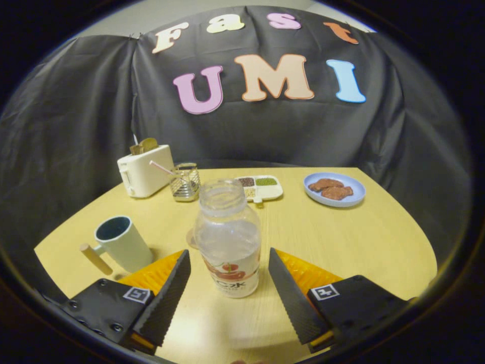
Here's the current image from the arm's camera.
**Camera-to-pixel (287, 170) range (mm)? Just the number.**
674

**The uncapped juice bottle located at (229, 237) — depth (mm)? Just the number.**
121

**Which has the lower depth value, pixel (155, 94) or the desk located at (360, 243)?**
desk located at (360, 243)

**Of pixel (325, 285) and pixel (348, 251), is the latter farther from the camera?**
Yes

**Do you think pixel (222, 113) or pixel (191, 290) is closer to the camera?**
pixel (191, 290)

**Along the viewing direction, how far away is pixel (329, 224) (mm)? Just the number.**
335

